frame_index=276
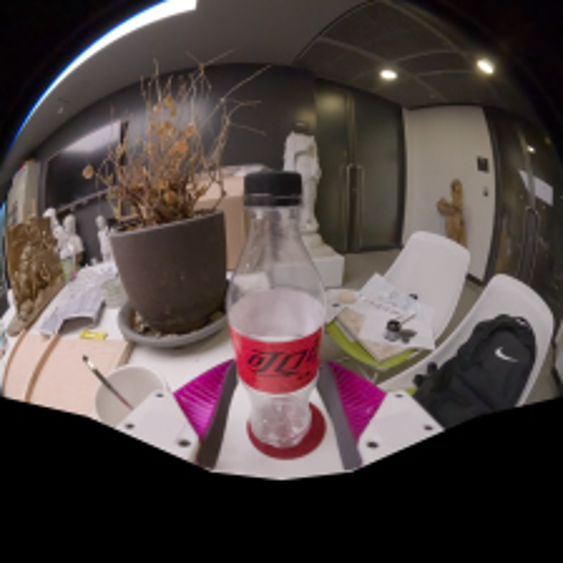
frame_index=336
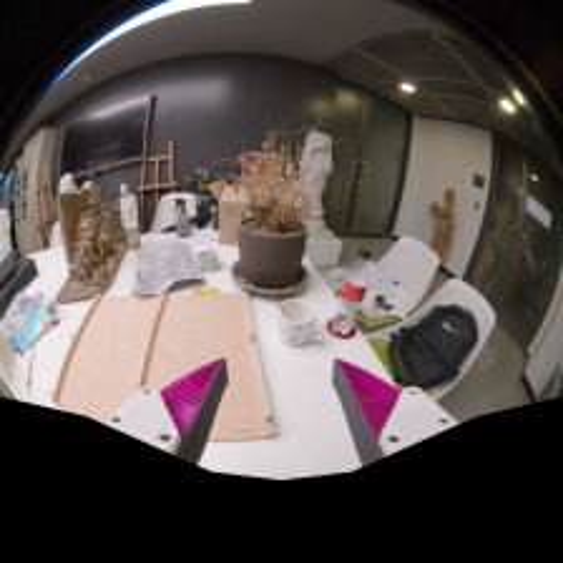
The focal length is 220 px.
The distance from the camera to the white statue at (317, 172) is 2.176 m.
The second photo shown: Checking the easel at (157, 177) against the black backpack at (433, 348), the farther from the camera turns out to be the easel.
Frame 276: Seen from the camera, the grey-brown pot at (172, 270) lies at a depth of 0.294 m.
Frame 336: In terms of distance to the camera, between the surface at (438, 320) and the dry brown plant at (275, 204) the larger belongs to the surface at (438, 320).
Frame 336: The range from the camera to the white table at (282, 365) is 0.480 m.
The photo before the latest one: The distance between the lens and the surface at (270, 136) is 2.120 m.
